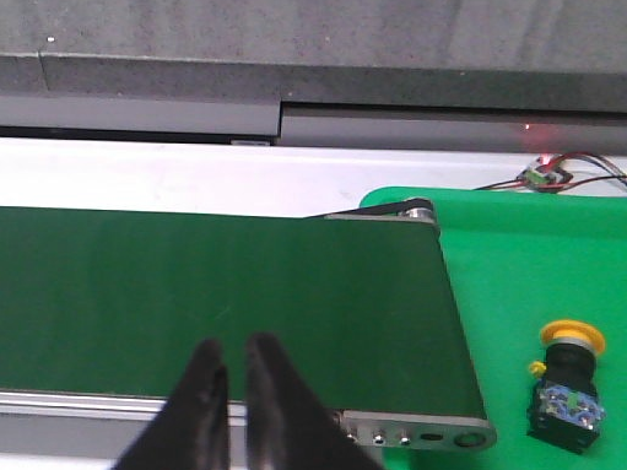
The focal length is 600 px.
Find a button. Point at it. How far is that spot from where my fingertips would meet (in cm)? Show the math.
Where the fingertips would meet: at (242, 382), depth ~ 11.7 cm
Button: at (566, 385), depth ~ 36.6 cm
Forward = object depth - fingertip depth = 36.6 - 11.7 = 24.9 cm
Right of the fingertips ~ 19.7 cm
Down from the fingertips ~ 6.9 cm
Distance = sqrt(forward**2 + right**2 + down**2) = sqrt(24.9**2 + 19.7**2 + 6.9**2) = 32.5 cm
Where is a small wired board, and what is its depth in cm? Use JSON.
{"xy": [544, 172], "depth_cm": 54.7}
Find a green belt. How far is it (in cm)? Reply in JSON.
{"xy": [150, 293], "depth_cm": 37.8}
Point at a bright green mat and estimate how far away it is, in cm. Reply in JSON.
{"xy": [535, 270], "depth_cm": 47.4}
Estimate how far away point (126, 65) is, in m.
0.549
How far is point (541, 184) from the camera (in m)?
0.534
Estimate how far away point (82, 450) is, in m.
0.382
